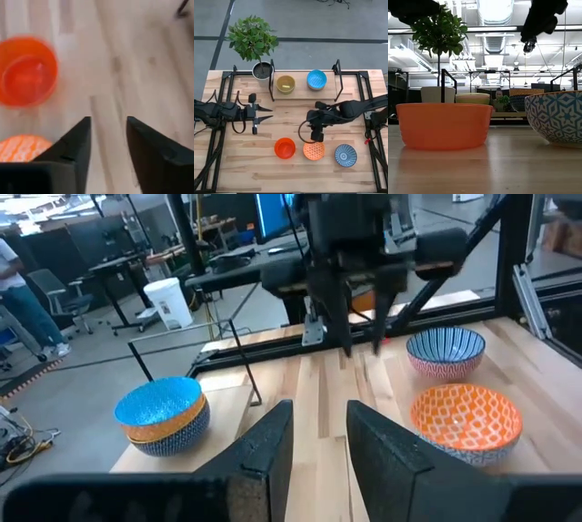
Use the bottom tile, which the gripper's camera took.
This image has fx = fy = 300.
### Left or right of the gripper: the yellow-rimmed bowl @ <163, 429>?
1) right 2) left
2)

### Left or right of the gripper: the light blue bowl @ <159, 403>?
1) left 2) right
1)

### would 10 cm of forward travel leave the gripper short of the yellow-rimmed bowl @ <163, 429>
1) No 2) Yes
2)

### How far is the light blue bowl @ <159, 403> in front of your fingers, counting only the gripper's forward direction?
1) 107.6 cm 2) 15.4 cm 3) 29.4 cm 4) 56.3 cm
3)

